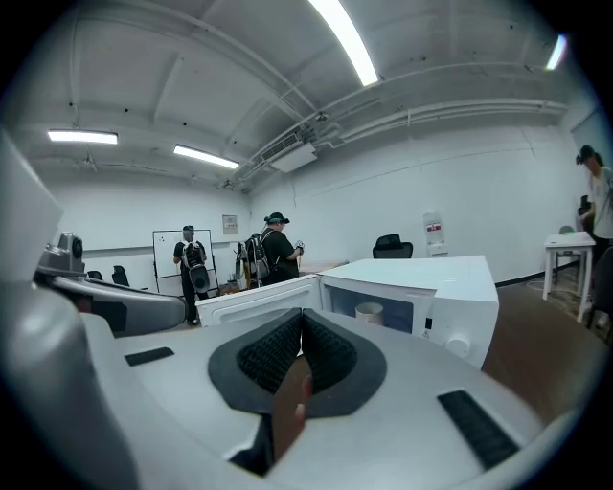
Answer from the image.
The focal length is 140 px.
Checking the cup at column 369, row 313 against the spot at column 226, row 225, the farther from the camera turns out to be the spot at column 226, row 225.
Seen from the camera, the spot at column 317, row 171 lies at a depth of 2.96 m.
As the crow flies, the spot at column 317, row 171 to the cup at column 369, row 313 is 3.10 m.
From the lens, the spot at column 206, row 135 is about 2.10 m away.
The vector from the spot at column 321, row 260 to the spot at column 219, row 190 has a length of 3.34 m.
